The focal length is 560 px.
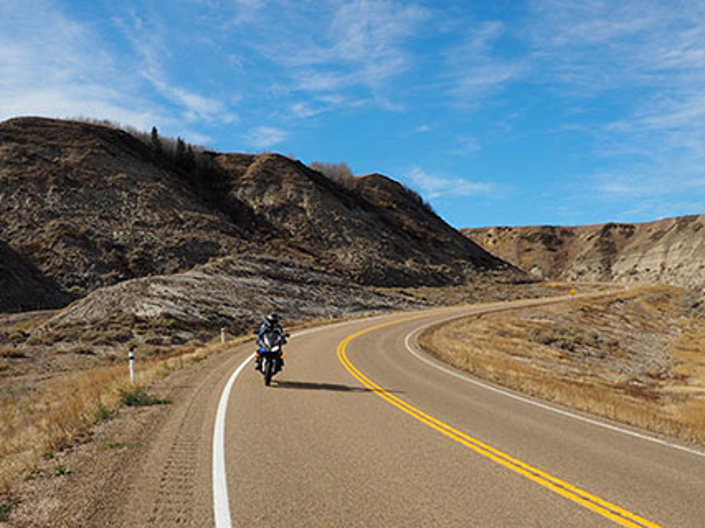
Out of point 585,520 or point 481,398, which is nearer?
point 585,520

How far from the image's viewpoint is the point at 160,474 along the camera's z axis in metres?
6.43

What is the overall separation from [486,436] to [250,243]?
194 ft

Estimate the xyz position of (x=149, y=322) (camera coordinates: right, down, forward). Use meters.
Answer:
(-11.91, 3.44, 32.30)

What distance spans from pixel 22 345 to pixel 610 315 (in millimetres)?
46015

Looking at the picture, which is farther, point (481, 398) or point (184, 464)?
point (481, 398)

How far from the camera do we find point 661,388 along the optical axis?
24.4 m

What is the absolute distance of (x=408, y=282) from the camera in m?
77.6

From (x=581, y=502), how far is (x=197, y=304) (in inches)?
1351

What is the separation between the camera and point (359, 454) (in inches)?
295

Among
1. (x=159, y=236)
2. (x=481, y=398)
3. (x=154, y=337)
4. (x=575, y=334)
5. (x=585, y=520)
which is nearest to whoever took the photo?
(x=585, y=520)

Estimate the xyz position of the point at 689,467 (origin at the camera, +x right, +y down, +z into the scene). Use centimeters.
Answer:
(442, 268, 745)

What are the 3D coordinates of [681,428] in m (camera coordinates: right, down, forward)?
(6.05, 3.03, 10.44)

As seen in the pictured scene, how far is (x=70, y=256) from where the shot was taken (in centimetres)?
5296

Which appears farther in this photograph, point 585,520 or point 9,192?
point 9,192

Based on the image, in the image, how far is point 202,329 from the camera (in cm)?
3387

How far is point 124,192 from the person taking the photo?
67.0 meters

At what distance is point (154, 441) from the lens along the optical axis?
26.5 feet

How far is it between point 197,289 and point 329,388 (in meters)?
28.9

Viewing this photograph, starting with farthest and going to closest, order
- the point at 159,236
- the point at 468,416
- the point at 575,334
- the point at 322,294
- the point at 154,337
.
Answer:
the point at 159,236, the point at 322,294, the point at 575,334, the point at 154,337, the point at 468,416

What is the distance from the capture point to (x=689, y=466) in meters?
7.54

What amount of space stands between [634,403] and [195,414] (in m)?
12.6

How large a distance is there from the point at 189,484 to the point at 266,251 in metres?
60.9
